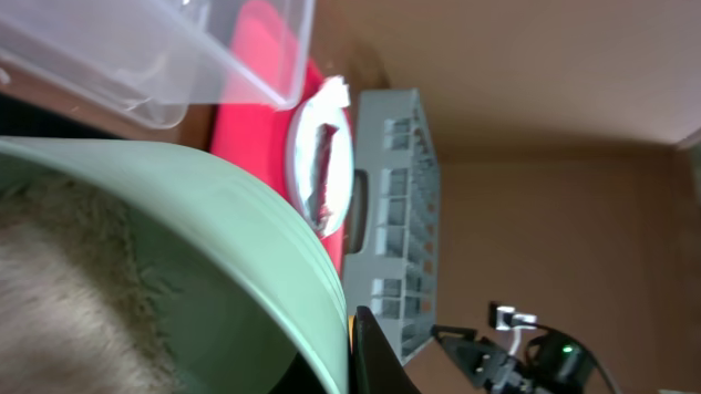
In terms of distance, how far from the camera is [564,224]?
101.0 cm

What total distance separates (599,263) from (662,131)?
0.364 meters

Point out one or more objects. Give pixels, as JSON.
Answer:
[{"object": "bowl", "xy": [215, 240]}]

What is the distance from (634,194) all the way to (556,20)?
0.663 metres

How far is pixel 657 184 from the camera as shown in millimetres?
951

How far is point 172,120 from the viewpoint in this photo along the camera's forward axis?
0.254 meters

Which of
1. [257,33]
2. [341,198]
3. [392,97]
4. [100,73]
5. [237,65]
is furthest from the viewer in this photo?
[392,97]

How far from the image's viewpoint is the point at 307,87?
1.439 ft

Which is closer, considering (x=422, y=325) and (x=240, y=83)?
(x=240, y=83)

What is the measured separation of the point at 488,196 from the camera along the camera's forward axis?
3.583ft

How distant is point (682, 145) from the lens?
924mm

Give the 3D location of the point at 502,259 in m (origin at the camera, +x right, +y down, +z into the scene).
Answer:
(0.441, 0.182, 1.043)

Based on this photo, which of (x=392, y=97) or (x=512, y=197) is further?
(x=512, y=197)

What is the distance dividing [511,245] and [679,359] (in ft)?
1.491

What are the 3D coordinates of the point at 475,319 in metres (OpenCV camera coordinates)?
(0.360, 0.352, 1.030)

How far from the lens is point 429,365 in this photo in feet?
3.626

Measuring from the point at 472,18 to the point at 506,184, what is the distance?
636 millimetres

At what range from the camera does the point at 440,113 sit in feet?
2.821
